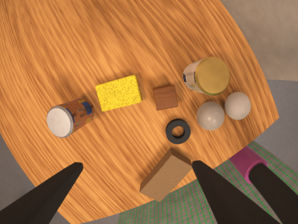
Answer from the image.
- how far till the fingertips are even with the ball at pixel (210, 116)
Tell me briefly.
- Still 200 mm.
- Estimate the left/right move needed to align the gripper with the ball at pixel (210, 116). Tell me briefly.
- Looks like 142 mm right.
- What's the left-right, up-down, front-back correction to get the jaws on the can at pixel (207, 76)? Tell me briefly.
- 107 mm right, 78 mm up and 140 mm forward in the gripper frame.
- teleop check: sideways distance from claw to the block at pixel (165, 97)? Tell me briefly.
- Best guess: 47 mm right.
